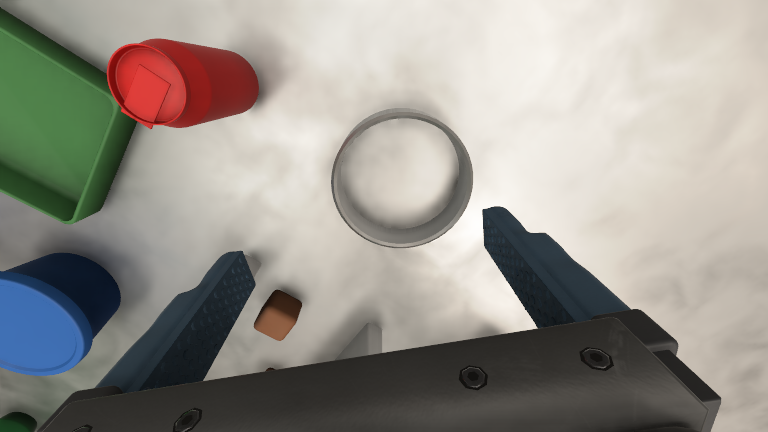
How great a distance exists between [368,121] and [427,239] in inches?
3.79

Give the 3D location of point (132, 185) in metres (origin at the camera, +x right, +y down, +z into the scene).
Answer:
(-0.199, -0.024, 0.256)

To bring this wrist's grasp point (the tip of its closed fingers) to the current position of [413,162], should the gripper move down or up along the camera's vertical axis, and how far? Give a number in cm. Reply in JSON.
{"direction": "up", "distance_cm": 5.6}

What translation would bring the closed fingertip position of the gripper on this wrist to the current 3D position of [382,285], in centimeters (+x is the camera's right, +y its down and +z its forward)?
(0.8, 4.9, 14.5)

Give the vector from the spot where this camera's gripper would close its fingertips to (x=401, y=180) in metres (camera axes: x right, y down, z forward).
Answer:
(0.023, -0.043, 0.101)

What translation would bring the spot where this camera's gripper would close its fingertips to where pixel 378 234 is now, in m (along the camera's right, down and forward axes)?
(0.005, -0.001, 0.101)

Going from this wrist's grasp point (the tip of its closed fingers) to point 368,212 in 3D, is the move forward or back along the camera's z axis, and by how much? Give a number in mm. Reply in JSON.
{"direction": "forward", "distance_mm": 112}

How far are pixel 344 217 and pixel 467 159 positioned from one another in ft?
0.313

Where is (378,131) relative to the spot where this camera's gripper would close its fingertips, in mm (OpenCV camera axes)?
(5, -77, 86)

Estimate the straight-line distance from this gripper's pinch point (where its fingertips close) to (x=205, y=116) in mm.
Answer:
104

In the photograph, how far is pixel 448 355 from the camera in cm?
6.0

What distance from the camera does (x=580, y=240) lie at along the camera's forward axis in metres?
0.281

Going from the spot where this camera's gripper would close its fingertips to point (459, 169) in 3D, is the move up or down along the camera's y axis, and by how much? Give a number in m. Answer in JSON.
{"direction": "up", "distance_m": 0.051}

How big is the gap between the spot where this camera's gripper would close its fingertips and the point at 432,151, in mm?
122

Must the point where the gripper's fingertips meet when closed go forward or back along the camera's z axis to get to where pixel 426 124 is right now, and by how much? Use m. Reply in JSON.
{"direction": "forward", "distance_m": 0.085}

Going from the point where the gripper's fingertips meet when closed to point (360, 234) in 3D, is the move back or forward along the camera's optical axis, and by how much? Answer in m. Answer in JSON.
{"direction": "forward", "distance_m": 0.089}

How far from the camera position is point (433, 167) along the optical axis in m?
0.249

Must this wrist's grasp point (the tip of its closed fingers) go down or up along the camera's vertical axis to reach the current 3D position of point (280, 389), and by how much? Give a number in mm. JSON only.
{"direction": "down", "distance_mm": 17}

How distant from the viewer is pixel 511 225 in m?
0.126

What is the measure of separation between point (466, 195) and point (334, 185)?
94mm
